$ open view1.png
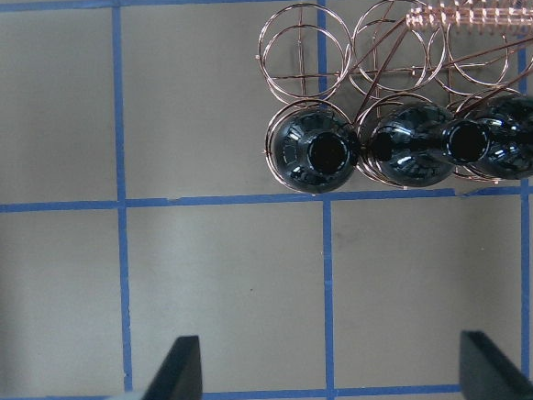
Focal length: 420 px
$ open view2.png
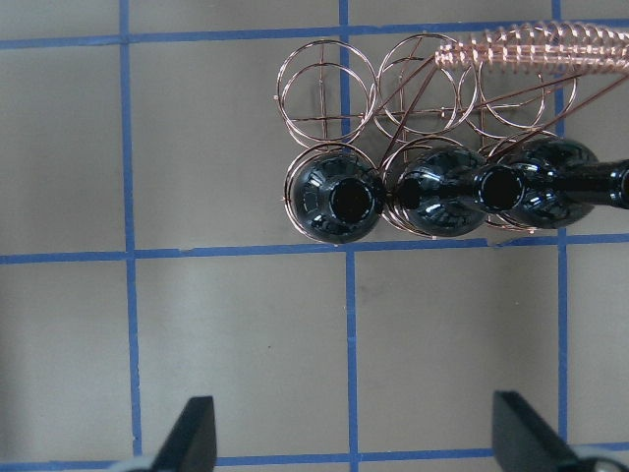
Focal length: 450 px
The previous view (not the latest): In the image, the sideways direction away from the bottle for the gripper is left.
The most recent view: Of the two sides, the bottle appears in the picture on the right.
